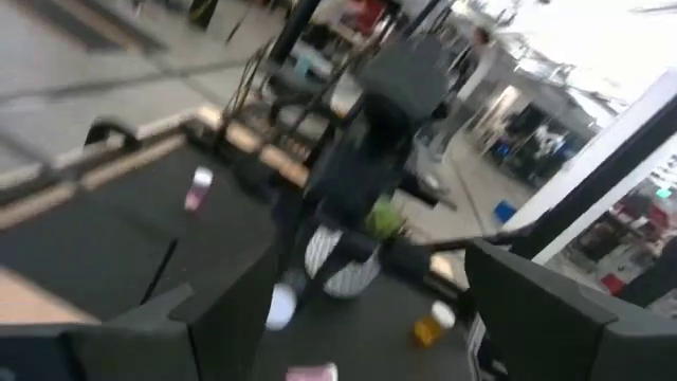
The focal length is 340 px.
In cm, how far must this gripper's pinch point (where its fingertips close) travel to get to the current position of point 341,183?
17.6

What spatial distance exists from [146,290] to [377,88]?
36.4 centimetres

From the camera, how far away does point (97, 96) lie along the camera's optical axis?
199.1 cm

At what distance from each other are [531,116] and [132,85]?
4500mm

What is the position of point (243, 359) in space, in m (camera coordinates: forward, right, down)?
(0.081, -0.023, 0.039)

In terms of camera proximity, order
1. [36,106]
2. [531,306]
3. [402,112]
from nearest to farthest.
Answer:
[531,306], [402,112], [36,106]

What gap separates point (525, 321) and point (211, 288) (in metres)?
0.07

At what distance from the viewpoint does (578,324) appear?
6.2 centimetres

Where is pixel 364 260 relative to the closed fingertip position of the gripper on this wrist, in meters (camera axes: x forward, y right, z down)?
(0.165, 0.008, 0.035)

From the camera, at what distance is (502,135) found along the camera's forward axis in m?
4.69

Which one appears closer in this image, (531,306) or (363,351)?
(531,306)

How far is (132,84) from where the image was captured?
2.29 meters

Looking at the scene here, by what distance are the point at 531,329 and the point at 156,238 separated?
500mm

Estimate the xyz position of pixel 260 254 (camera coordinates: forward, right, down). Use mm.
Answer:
(91, -22, 16)

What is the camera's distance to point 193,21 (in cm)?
383.3

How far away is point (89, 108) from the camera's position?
1.87 meters

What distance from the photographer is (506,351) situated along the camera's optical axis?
0.277ft

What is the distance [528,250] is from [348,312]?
38.5cm

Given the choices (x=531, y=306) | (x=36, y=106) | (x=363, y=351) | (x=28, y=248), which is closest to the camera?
(x=531, y=306)

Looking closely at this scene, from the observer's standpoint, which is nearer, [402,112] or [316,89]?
[402,112]

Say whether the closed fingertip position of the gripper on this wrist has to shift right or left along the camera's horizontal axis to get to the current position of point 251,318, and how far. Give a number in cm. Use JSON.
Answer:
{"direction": "left", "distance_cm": 3.2}

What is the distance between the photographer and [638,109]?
3.19 meters

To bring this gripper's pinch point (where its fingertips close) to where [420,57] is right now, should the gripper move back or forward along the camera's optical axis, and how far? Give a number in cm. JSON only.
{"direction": "forward", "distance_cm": 14.5}

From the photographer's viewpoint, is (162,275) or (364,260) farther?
(162,275)

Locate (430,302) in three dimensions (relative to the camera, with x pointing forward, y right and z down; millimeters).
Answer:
(726, 188, 231)

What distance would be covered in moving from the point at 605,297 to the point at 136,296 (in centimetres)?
45.2

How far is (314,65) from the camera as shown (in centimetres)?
103.0
